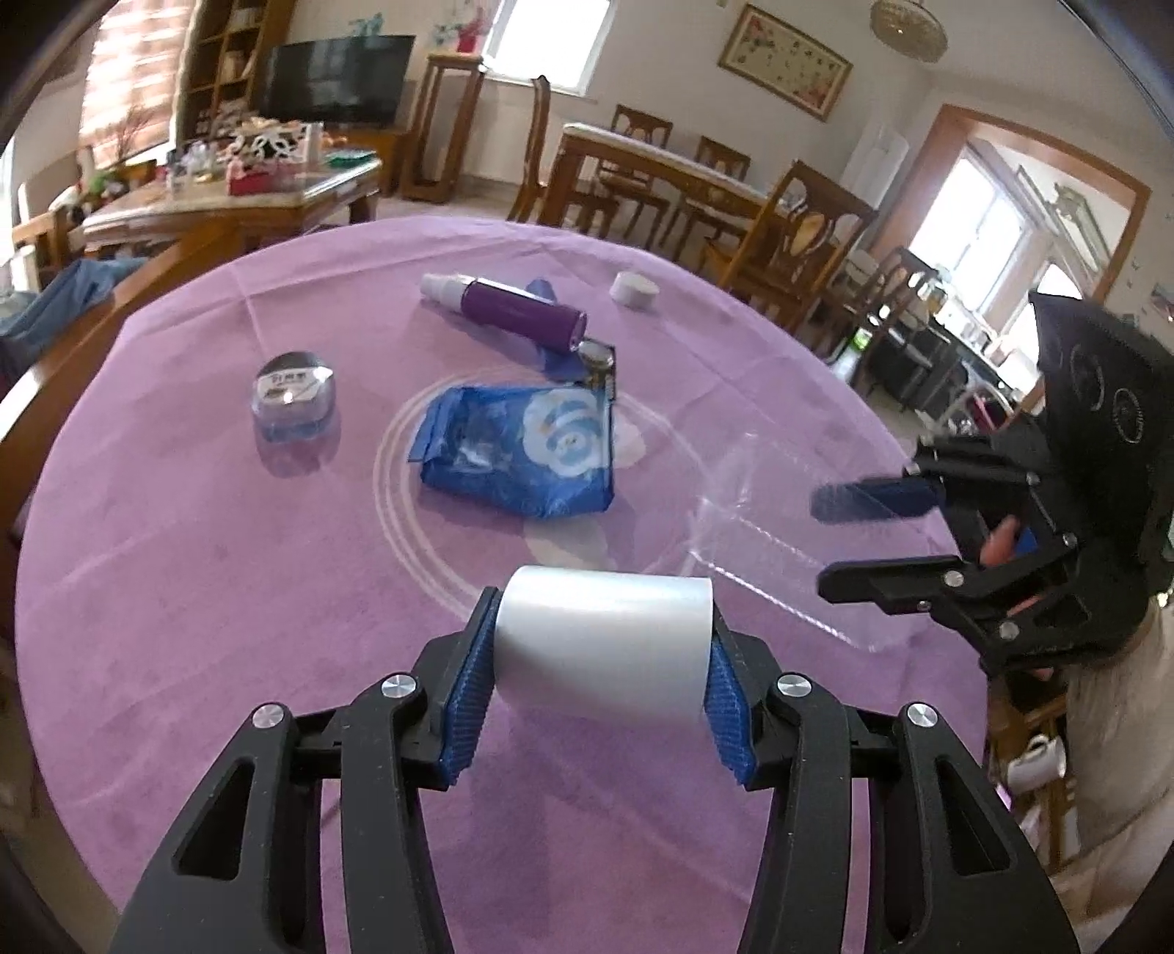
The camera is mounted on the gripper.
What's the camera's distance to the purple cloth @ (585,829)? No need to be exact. 10 centimeters
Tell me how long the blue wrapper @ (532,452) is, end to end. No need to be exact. 7 centimeters
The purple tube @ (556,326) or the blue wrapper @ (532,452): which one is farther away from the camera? the purple tube
